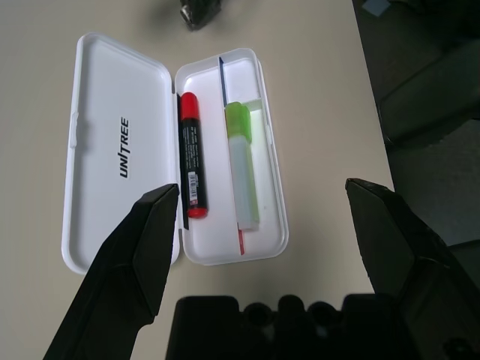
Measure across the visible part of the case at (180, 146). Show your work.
Actual size ~ 16.2 cm
Opposite edges: (68, 154), (273, 140)
Apparent size = sqrt((273 - 68)**2 + (154 - 140)**2) = 205 px
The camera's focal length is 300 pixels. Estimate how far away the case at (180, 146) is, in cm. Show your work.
Distance from the camera = focal length * actual size / apparent size = 300 * 16.2 / 205 = 23.7 cm
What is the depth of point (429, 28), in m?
1.048
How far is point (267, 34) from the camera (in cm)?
29.9
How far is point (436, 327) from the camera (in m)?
0.072
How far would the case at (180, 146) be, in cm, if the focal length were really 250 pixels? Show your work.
Distance from the camera = focal length * actual size / apparent size = 250 * 16.2 / 205 = 19.8 cm
